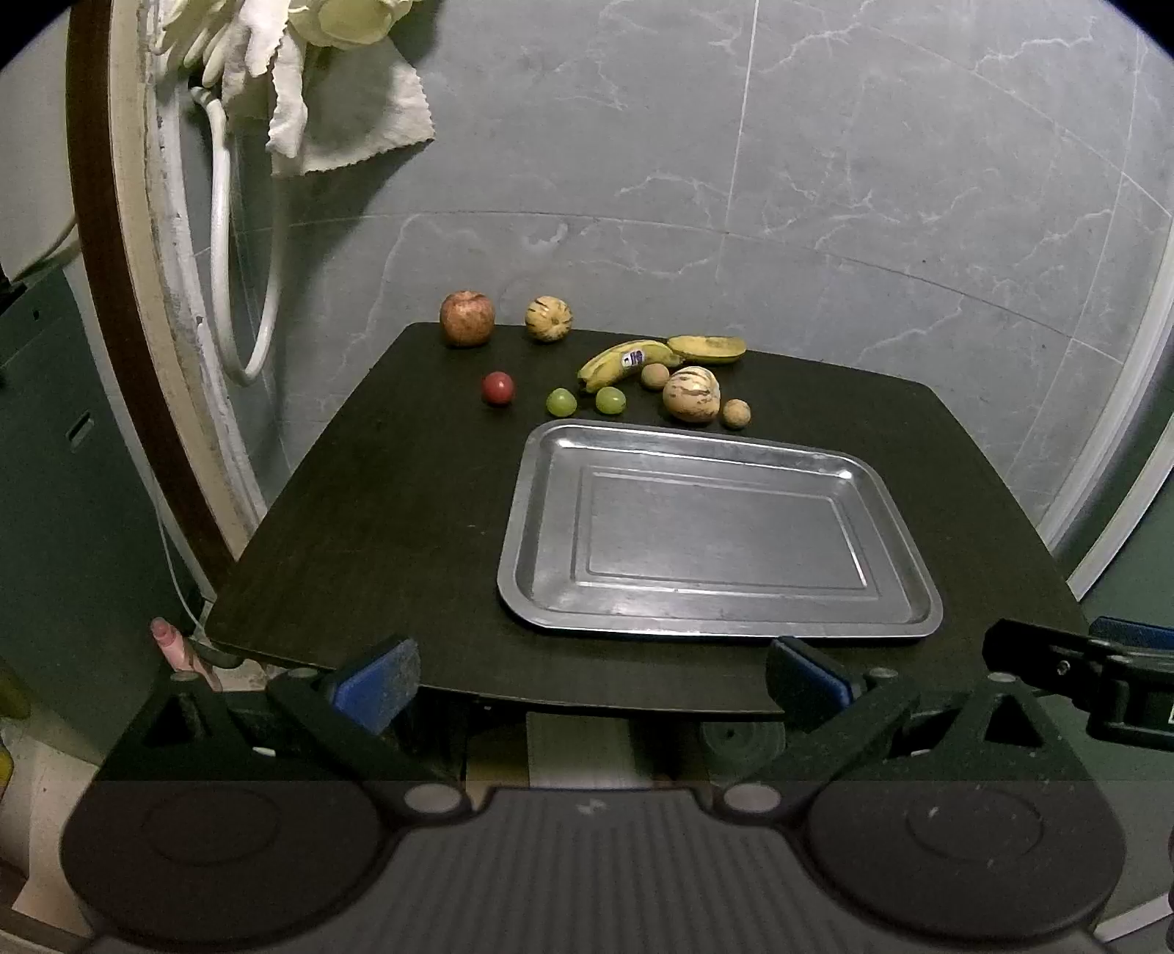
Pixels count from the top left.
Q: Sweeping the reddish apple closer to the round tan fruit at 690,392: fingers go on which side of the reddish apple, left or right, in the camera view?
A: left
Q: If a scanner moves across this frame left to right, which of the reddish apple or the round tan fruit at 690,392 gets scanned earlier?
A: the reddish apple
